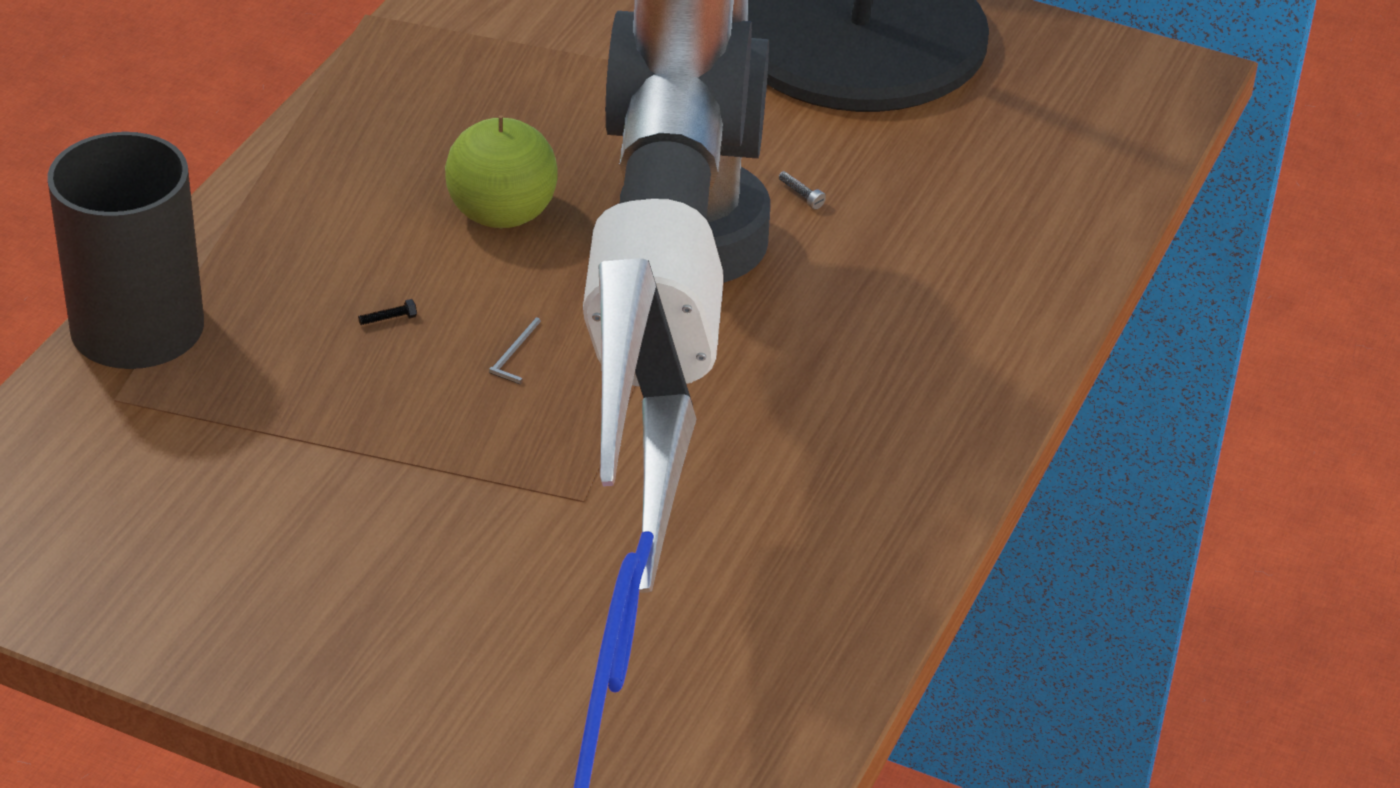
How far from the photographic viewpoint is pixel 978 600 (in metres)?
2.342

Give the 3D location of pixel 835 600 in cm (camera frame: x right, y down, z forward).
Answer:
(6.8, 10.4, 143.2)

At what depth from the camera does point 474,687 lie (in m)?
1.379

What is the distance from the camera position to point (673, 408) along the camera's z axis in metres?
1.394

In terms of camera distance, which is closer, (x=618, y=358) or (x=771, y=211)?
(x=618, y=358)

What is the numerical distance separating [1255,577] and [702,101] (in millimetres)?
1385

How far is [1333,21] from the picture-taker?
3.417m

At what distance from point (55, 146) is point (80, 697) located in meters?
1.857

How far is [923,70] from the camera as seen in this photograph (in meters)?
1.752

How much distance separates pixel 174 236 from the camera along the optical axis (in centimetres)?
150.3

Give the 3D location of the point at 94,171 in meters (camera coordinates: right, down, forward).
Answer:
(-0.328, -0.120, 1.535)

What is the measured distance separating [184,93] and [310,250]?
5.452 ft

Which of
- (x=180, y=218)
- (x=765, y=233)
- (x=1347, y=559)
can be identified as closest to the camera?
(x=180, y=218)

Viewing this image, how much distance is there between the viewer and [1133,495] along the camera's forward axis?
2.199 m

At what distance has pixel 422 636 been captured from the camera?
140.4 cm

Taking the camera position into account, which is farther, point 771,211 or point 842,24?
point 842,24

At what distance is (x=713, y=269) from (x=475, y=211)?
0.264 metres
